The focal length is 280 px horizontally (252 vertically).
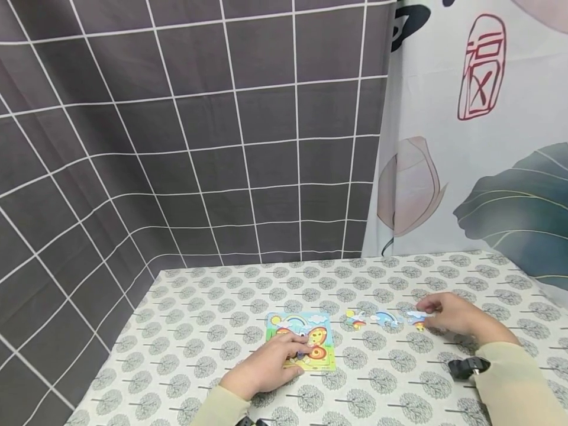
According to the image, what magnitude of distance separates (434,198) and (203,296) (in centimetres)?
66.5

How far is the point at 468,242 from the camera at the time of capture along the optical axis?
80.6cm

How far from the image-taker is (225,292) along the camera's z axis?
763 millimetres

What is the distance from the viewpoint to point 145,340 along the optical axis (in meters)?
0.643

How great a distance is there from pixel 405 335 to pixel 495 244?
1.350 ft

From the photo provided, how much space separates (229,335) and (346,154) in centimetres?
54.4

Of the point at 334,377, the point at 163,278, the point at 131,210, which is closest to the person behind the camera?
the point at 334,377

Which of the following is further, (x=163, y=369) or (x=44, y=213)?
(x=163, y=369)

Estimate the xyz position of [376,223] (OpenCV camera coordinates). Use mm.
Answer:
(248, 31, 776)

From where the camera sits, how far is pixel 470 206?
2.444 ft

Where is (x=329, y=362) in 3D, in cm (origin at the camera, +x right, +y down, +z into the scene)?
(9.1, 33.6, 57.3)

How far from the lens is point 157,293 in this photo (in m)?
0.773

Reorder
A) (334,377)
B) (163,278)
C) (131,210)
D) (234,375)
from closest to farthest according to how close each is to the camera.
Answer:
1. (234,375)
2. (334,377)
3. (131,210)
4. (163,278)

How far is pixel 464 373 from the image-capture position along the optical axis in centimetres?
50.3

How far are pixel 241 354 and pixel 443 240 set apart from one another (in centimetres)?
62.2

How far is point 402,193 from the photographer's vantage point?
27.93 inches

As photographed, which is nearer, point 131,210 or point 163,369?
point 163,369

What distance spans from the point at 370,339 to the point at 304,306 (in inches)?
6.52

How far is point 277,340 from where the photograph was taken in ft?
1.821

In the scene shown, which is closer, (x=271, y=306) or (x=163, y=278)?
(x=271, y=306)

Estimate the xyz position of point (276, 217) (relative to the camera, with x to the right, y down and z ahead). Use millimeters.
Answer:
(-23, 12, 758)

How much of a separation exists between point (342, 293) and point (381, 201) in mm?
287

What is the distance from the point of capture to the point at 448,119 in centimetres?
61.1
